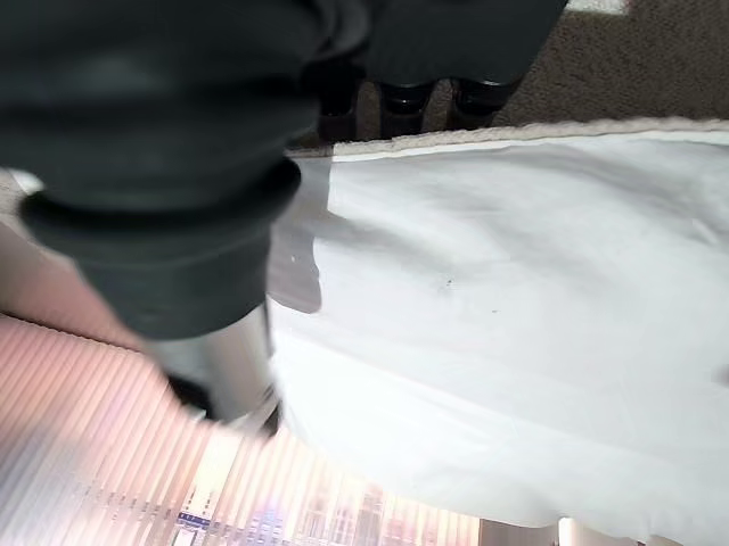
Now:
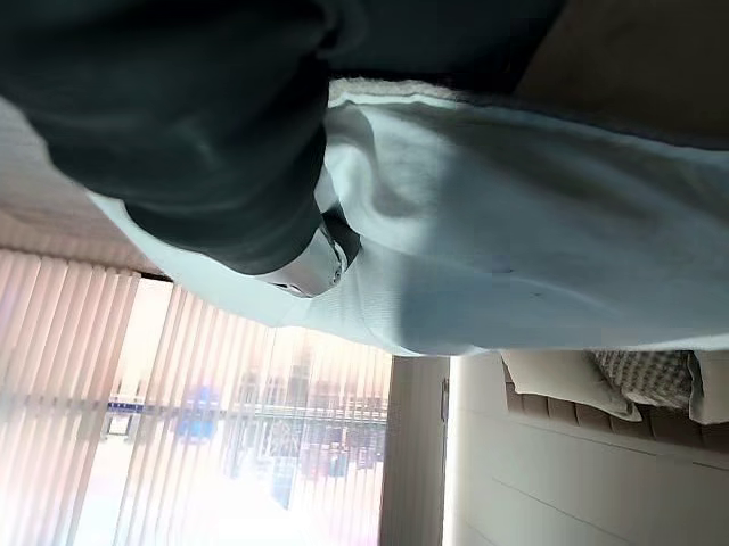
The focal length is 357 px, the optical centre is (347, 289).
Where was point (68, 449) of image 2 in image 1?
out of view
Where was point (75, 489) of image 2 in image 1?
out of view
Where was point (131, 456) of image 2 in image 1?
out of view
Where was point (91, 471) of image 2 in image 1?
out of view
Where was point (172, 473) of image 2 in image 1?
out of view
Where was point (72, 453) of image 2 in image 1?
out of view
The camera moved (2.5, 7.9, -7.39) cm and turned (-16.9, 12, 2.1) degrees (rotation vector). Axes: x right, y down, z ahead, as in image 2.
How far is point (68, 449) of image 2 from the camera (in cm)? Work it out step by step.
Same point in image 1: out of view, so can't triangulate
Estimated depth ~ 157.2 cm
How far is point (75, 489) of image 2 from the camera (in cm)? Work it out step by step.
Same point in image 1: out of view, so can't triangulate
Estimated depth ~ 156.4 cm
